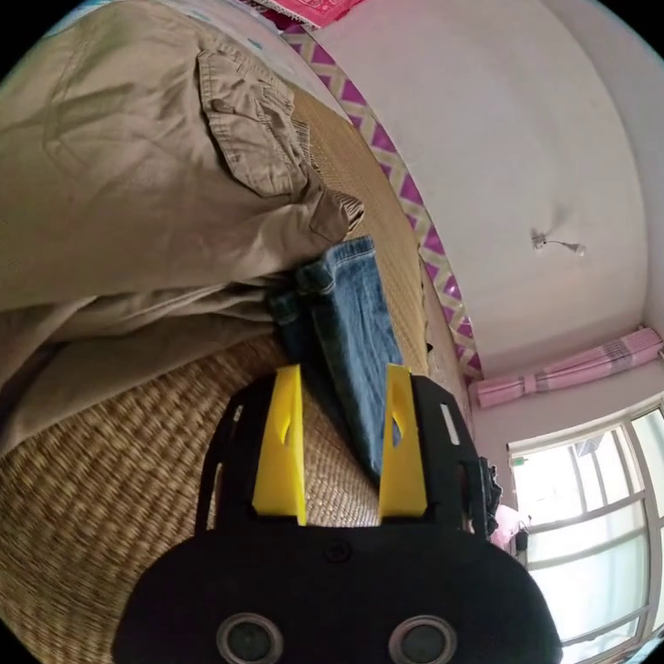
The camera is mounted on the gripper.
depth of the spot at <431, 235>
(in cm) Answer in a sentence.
The spot at <431, 235> appears at a camera distance of 189 cm.
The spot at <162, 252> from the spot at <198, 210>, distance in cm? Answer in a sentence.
Going straight from the spot at <162, 252> to the spot at <198, 210> covers 6 cm.
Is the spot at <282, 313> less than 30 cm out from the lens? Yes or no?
Yes.
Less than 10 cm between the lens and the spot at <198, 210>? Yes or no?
No.
